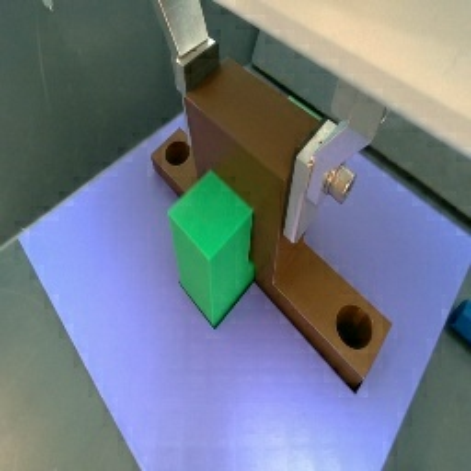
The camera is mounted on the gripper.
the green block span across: 4 cm.
